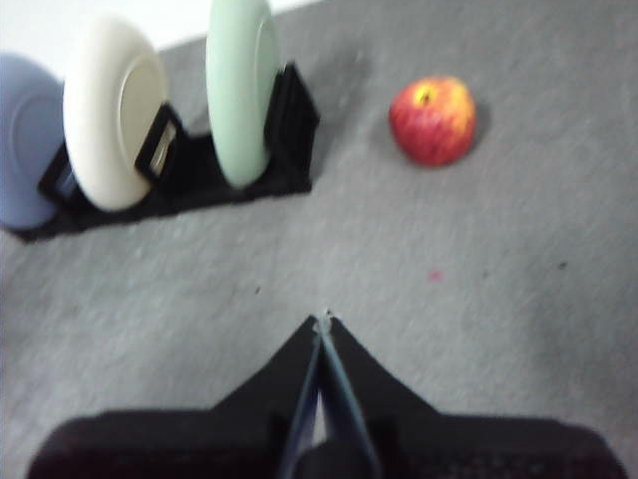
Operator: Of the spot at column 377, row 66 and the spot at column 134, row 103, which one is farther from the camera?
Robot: the spot at column 377, row 66
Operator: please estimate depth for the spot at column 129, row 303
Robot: approximately 46.2 centimeters
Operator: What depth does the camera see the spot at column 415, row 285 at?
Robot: approximately 35.7 centimeters
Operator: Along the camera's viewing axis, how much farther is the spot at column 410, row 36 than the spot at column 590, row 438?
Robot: approximately 49.1 centimeters
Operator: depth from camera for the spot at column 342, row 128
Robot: approximately 49.9 centimeters
